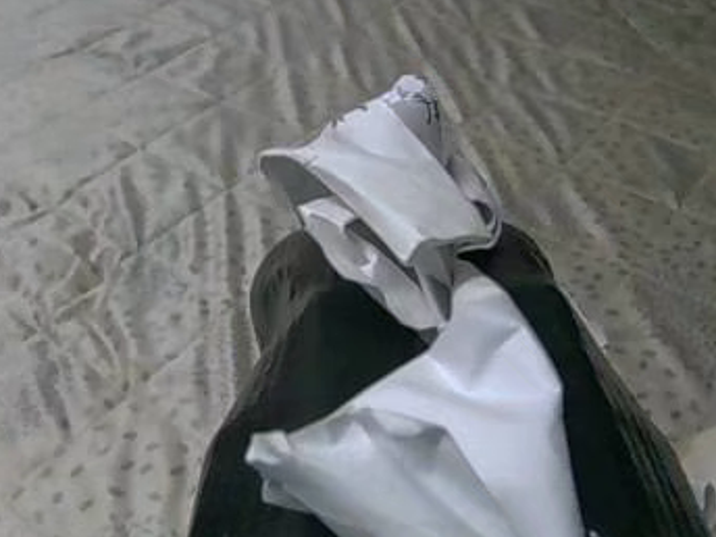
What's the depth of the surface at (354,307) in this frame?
I'd say 0.072 m.

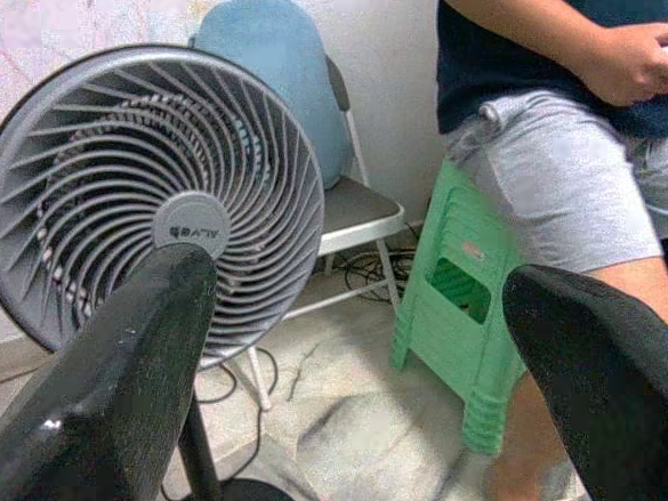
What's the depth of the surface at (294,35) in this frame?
I'd say 1.045 m.

